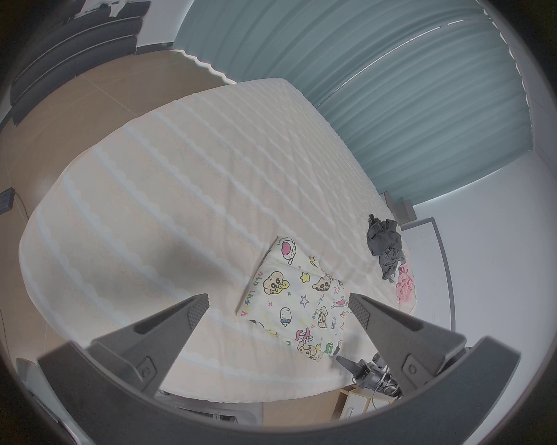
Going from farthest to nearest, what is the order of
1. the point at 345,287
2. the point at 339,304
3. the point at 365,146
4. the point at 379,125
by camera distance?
the point at 365,146 > the point at 379,125 > the point at 345,287 > the point at 339,304

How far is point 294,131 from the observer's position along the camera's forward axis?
0.565 metres

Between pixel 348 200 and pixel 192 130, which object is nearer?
pixel 192 130

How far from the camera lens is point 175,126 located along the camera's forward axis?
0.256 m

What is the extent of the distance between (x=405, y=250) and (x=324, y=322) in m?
1.275

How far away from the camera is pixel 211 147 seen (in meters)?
0.303

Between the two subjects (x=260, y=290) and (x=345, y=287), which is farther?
(x=345, y=287)

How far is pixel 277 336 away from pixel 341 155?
1004 mm

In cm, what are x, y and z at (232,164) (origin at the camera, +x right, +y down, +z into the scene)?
(-10.6, -13.4, 32.4)

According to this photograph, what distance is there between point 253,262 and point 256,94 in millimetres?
651

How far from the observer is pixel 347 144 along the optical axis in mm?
1324

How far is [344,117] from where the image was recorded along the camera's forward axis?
3.718ft

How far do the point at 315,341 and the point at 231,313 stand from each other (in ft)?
0.609

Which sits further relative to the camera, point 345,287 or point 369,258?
point 369,258

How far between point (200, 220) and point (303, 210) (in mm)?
279

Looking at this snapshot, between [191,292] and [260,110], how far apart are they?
599mm

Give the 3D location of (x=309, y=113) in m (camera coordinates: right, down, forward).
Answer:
(0.192, -0.683, 0.804)

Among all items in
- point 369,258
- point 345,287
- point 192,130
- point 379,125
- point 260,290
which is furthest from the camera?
point 379,125

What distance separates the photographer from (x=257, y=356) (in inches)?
8.38

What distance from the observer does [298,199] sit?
431 millimetres

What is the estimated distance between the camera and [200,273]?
8.36 inches

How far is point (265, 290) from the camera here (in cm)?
23.5

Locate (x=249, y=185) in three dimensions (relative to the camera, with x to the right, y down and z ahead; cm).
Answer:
(-6.6, -8.5, 33.5)
